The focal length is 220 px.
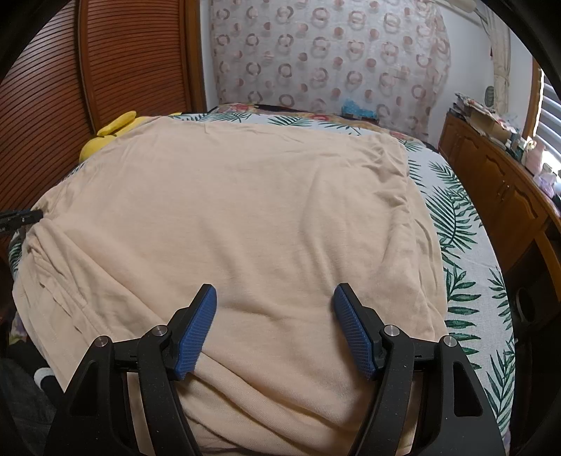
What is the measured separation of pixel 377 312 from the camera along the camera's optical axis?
0.333 ft

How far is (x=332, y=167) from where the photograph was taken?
20.4 centimetres

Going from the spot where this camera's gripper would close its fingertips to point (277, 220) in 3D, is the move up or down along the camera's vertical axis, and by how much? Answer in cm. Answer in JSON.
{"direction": "up", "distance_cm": 4.6}

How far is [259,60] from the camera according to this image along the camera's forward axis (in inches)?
61.34

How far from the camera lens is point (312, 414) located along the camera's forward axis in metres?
0.071

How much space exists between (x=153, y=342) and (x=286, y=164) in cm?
20.0

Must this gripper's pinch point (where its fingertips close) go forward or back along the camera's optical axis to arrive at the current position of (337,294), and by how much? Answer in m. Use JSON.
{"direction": "back", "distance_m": 0.020}

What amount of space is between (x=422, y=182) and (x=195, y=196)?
25.6 centimetres

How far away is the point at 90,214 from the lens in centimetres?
17.5

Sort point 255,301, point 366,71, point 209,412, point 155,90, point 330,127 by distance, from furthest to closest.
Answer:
1. point 366,71
2. point 155,90
3. point 330,127
4. point 255,301
5. point 209,412

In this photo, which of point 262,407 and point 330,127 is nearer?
point 262,407

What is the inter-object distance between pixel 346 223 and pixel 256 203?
7.3cm

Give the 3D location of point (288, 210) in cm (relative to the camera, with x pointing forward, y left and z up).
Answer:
(16.8, -1.1, 1.7)

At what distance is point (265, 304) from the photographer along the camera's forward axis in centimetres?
11.4

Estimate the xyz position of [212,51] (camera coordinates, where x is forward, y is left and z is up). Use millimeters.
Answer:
(1540, 623, 1833)

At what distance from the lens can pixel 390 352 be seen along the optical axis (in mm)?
62

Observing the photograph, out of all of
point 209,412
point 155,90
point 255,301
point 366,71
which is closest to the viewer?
point 209,412

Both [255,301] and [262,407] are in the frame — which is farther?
[255,301]

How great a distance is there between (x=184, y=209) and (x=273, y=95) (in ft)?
6.790

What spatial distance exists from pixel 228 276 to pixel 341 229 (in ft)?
0.276

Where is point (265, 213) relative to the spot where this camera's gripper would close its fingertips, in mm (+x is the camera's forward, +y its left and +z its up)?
(37, 8, 51)

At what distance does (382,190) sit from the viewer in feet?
0.573

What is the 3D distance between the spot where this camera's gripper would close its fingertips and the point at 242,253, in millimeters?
33

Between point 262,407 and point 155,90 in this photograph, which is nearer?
point 262,407

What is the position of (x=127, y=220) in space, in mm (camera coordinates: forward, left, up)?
(166, 135, 11)

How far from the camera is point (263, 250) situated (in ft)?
0.463

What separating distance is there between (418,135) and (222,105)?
173.3cm
